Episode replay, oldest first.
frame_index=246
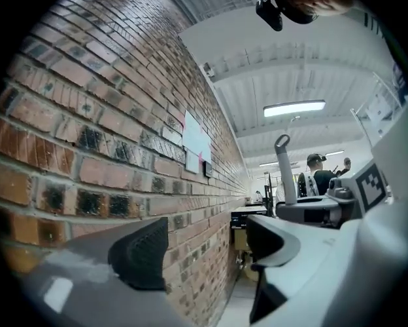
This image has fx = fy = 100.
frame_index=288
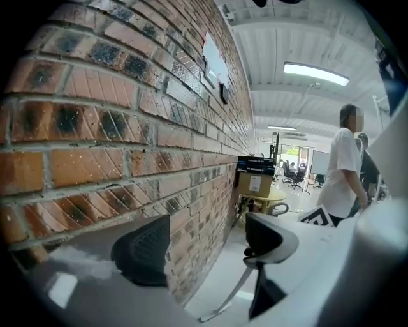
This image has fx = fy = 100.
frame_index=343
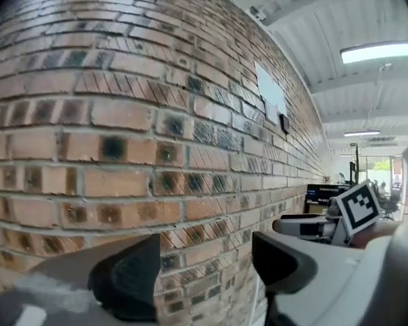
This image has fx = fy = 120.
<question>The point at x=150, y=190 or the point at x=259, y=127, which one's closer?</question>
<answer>point at x=150, y=190</answer>
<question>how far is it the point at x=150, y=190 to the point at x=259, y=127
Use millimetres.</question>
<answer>404</answer>
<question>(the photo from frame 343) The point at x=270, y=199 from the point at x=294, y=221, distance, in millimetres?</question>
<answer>294</answer>
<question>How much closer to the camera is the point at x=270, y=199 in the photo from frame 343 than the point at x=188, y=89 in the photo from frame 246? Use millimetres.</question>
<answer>103</answer>
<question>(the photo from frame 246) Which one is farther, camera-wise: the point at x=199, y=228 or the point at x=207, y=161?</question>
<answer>point at x=207, y=161</answer>
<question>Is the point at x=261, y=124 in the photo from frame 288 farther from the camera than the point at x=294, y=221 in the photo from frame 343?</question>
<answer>Yes</answer>
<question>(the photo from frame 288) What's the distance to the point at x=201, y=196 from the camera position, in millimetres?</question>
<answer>369</answer>
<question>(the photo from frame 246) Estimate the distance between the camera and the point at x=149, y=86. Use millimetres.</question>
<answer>274</answer>
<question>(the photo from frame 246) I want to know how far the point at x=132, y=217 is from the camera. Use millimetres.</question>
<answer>181</answer>
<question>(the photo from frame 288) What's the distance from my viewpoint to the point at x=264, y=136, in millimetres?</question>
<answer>4750</answer>
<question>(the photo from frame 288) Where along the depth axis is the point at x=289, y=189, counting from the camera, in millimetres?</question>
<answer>2826</answer>
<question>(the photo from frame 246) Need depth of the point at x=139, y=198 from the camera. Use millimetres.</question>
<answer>210</answer>
